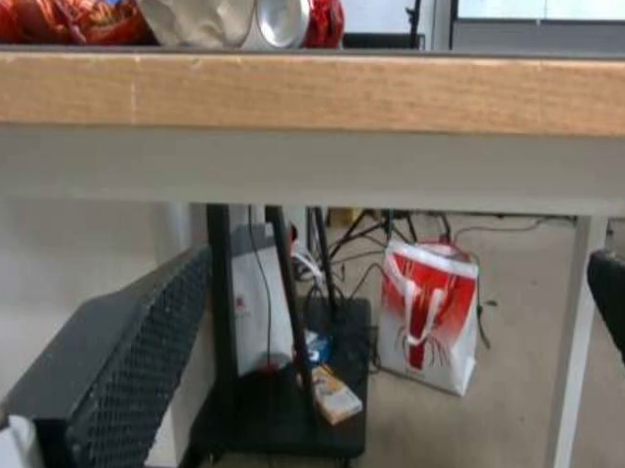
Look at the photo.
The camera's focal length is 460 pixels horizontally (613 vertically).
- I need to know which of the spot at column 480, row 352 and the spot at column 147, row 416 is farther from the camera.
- the spot at column 480, row 352
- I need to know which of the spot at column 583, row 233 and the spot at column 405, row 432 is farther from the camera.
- the spot at column 405, row 432
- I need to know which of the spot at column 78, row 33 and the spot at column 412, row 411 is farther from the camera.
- the spot at column 412, row 411
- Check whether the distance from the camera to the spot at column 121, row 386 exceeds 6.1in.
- no
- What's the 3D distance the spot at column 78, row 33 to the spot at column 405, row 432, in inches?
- 42.4in
